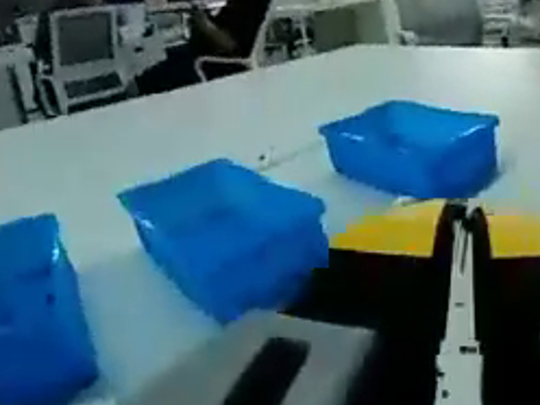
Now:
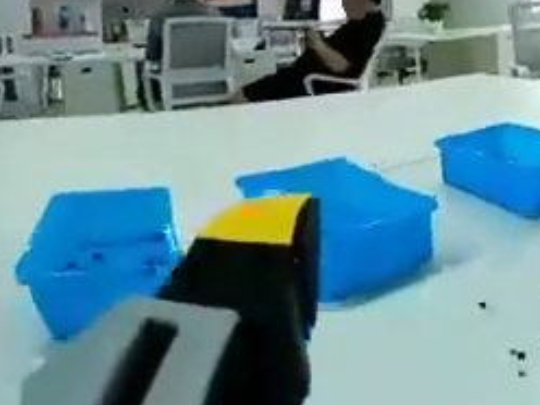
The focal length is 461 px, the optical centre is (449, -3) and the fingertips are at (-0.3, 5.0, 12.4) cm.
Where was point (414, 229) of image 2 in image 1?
[305, 235]
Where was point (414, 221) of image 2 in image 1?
[304, 226]
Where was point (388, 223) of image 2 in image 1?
[277, 232]
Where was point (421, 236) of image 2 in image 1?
[313, 242]
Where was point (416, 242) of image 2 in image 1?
[309, 250]
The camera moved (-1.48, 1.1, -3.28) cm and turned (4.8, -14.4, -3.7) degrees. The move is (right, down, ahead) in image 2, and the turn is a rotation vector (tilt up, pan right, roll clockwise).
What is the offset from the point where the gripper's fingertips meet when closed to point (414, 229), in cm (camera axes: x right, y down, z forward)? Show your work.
In image 1: (305, 235)
Lens distortion: too large to triangulate
Depth by eye ≈ 32.1 cm
Right of the camera ≈ -2.6 cm
Down from the camera ≈ 17.8 cm
From the fingertips = (right, down, depth) - fingertips = (-2.6, 17.8, 32.1) - (-0.3, 5.0, 12.4) = (-2.3, 12.8, 19.7) cm
If I closed now, would that point be between the fingertips? no
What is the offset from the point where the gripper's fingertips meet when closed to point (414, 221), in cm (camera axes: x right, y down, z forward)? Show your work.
In image 1: (304, 226)
Lens distortion: too large to triangulate
Depth by eye ≈ 32.2 cm
Right of the camera ≈ -2.6 cm
Down from the camera ≈ 17.1 cm
From the fingertips = (right, down, depth) - fingertips = (-2.6, 17.1, 32.2) - (-0.3, 5.0, 12.4) = (-2.3, 12.1, 19.8) cm
If I closed now, would that point be between the fingertips? no
